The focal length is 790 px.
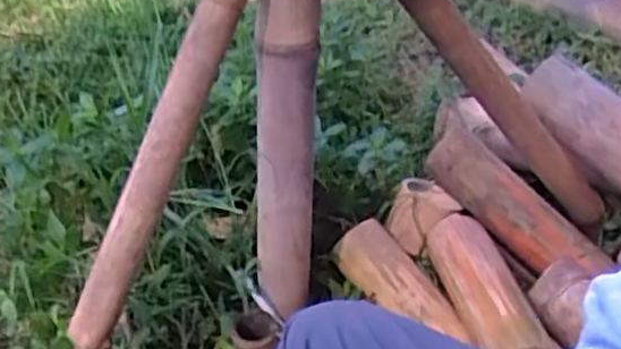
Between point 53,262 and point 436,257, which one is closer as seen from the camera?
point 53,262

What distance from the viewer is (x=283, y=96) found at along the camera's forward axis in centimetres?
73.5

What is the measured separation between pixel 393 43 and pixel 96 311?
0.806m

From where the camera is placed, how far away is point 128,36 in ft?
3.758

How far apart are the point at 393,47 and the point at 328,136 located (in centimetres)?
46.2

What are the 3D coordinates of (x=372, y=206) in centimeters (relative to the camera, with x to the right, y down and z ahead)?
(7.9, 4.1, 100.6)

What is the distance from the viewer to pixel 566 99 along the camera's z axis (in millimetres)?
885

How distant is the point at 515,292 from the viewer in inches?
32.40

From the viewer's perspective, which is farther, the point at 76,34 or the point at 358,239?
the point at 76,34

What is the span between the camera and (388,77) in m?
1.192

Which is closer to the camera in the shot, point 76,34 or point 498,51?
point 76,34

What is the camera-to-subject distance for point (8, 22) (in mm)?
1225

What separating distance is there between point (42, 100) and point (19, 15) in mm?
289

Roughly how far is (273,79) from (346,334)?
0.863 ft

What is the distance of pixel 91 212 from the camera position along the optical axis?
84.5 cm

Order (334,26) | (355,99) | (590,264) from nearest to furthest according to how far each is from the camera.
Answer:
(590,264) < (355,99) < (334,26)

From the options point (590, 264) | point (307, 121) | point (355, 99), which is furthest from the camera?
point (355, 99)

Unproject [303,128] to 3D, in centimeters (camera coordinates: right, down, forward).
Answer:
(-0.7, -4.4, 76.8)

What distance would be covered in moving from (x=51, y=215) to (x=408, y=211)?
1.312ft

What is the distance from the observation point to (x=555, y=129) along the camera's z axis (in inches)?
35.80

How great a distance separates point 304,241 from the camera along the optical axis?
830 mm

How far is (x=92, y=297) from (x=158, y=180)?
0.118 meters

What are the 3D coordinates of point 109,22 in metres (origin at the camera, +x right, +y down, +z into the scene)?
(-0.289, -0.219, 1.156)
